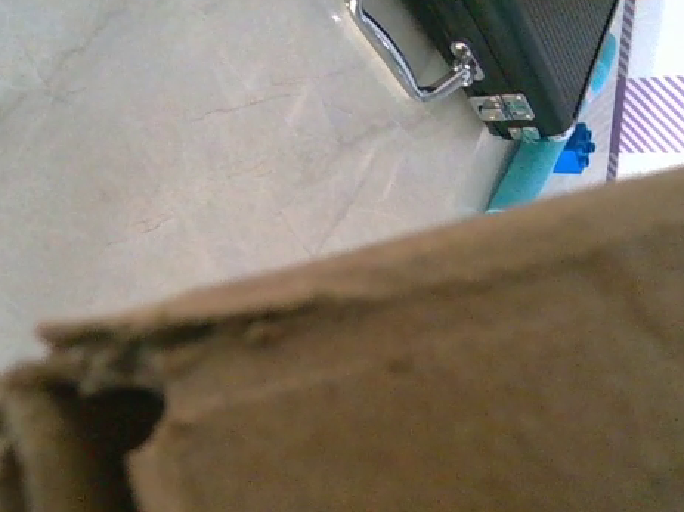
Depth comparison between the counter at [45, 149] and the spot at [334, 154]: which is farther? spot at [334, 154]
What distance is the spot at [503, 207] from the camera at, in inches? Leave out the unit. 19.1
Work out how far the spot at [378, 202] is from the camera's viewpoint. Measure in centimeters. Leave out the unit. 38.4
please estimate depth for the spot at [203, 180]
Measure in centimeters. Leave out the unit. 27.7
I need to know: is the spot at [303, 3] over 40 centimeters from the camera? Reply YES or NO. NO
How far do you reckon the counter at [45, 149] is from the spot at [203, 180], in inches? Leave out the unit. 3.0
